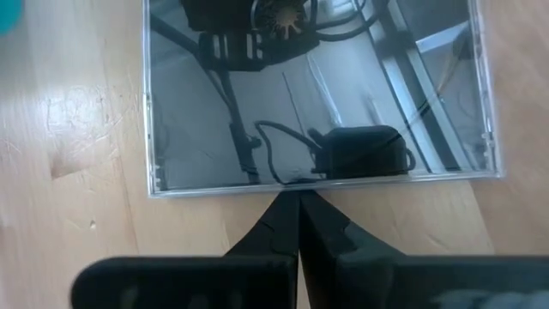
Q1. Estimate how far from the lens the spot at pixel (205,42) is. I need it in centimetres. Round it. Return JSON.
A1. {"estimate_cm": 12}

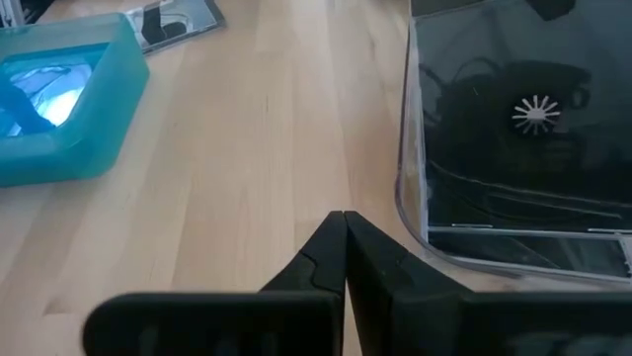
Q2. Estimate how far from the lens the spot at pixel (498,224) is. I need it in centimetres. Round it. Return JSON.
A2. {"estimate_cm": 22}

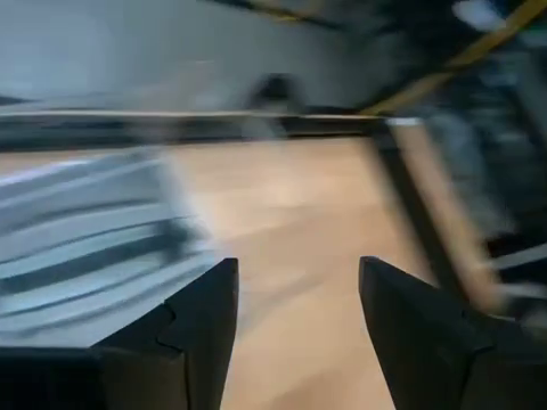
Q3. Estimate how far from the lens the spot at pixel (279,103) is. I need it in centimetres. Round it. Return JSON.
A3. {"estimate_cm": 44}

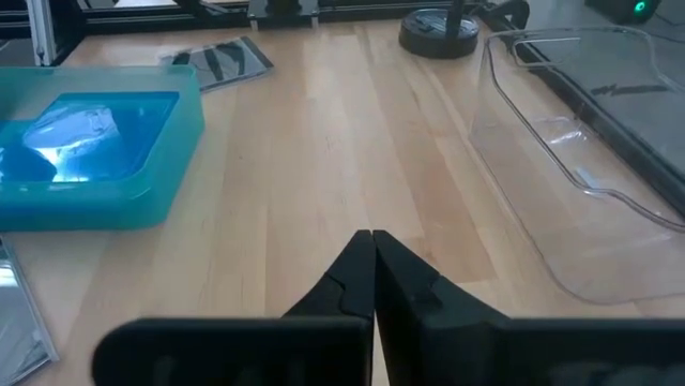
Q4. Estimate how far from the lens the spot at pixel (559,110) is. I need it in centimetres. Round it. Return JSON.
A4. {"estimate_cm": 43}

